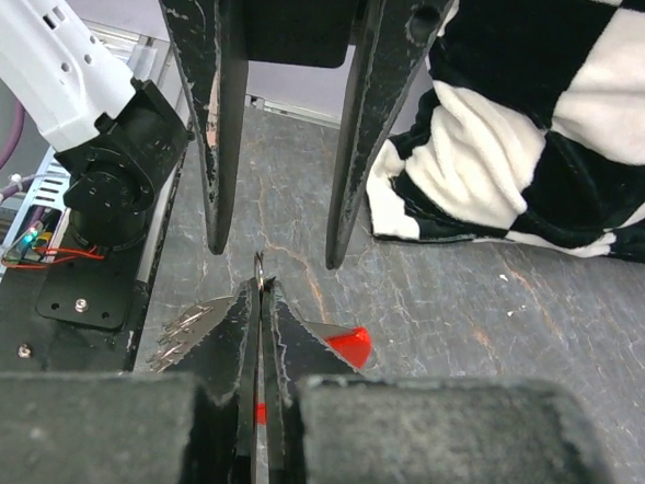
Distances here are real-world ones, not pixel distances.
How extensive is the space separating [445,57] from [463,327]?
28.1 cm

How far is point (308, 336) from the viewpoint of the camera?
9.7cm

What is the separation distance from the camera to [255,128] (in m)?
0.569

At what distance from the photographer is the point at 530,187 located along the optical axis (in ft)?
1.683

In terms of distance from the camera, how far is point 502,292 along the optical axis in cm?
55.2

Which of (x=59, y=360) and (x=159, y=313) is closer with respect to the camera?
(x=59, y=360)

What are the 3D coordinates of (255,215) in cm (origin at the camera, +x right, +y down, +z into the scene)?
(-7.1, -2.8, 49.3)

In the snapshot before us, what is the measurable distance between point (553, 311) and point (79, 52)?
53.7 centimetres

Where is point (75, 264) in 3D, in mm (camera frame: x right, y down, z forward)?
(-210, 19, 380)

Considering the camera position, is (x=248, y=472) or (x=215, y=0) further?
(x=215, y=0)

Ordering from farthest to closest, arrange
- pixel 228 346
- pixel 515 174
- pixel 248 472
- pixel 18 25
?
pixel 515 174 > pixel 18 25 > pixel 228 346 > pixel 248 472

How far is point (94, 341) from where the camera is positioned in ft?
1.180

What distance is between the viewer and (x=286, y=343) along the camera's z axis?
9.2cm

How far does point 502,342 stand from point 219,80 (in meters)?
0.461

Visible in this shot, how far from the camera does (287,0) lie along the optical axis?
0.152 metres

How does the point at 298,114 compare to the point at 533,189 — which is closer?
the point at 533,189

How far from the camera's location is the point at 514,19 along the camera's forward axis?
16.92 inches

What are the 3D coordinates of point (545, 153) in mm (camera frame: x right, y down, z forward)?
(218, -87, 493)

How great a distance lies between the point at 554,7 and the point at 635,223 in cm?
38.4

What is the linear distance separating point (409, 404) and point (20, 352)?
384 mm

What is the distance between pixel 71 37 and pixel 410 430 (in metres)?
0.327

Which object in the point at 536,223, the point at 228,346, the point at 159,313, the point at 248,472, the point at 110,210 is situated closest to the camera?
the point at 248,472

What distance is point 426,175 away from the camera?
546 mm
